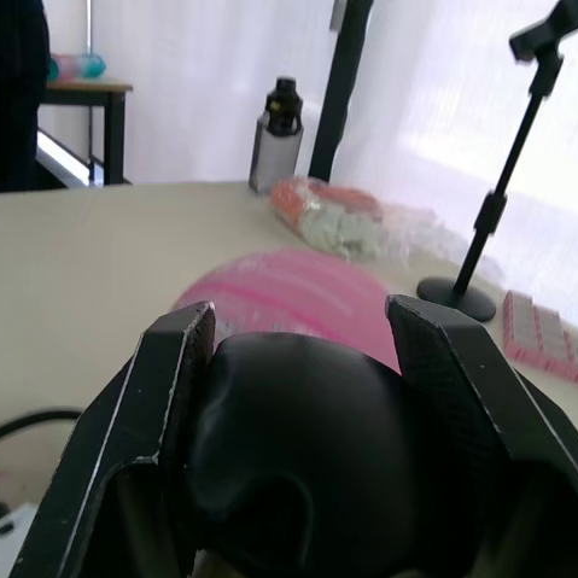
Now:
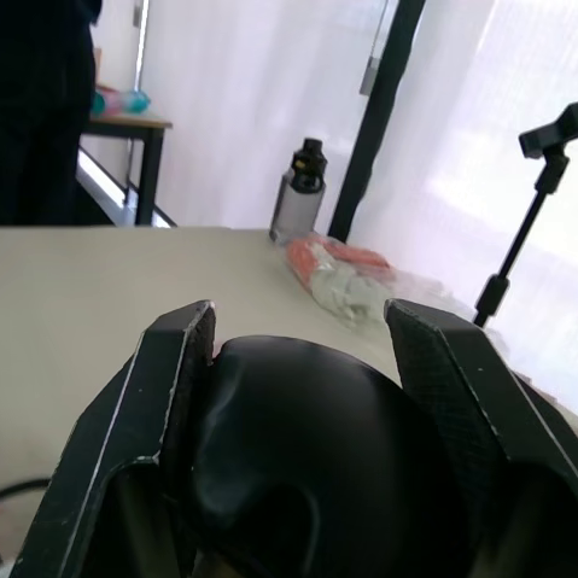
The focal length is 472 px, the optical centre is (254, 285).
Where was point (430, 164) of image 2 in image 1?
[407, 97]
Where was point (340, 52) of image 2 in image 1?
out of view
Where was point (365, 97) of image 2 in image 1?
[334, 33]
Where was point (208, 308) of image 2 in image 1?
on the gripper
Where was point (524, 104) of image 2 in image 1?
[501, 20]
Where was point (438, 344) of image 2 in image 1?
on the gripper
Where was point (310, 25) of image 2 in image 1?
out of view
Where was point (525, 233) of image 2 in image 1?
[520, 143]
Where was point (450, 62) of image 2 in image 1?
out of view
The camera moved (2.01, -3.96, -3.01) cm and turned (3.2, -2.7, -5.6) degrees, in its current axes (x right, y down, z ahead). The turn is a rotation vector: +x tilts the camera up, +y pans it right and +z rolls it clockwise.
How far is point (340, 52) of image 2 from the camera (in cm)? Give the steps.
Match in image 1: out of view, so can't triangulate
Estimated depth: about 110.2 cm
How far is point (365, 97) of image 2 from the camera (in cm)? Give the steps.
Match in image 1: (334, 33)
Lens distortion: small
With the camera's turn undone = (334, 33) rotated by (-3.2, 2.7, 5.6) degrees = (377, 73)
Parallax in y = 73 - 97 = -24 px
Pixels from centre = 73 - 285 = -212 px
Depth = (focal length * move down - pixels from centre * move ahead) / parallax = (472 * (-3.96) - (-212) * (-3.01)) / (-24) = (-1869.12 - 638.12) / (-24) = -2507.24 / (-24) = 104.5 cm
